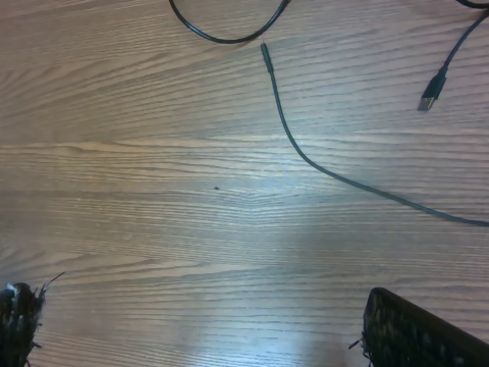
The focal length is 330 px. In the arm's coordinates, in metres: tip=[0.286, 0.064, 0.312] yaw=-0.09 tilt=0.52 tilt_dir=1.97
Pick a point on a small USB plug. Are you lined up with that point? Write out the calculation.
Small USB plug: at (431, 93)
Spot straight below the gripper: (275, 216)
Error right in the picture ≈ 0.171 m
Error up in the picture ≈ 0.140 m
Picture right, in the arm's axes = (cos(yaw), sin(yaw)) = (cos(-0.09), sin(-0.09)) = (0.996, -0.090)
Picture up, in the arm's axes = (-sin(yaw), cos(yaw)) = (0.090, 0.996)
Move = error right × picture right + error up × picture up = 0.171 × (0.996, -0.090) + 0.140 × (0.090, 0.996) = (0.183, 0.124) m
Target = tip + move = (0.286, 0.064) + (0.183, 0.124) = (0.469, 0.188) m
Distance to move = √(0.183² + 0.124²) = 0.221 m
Lined up (within 0.02 m)? 0.221 ≥ 0.02, so no
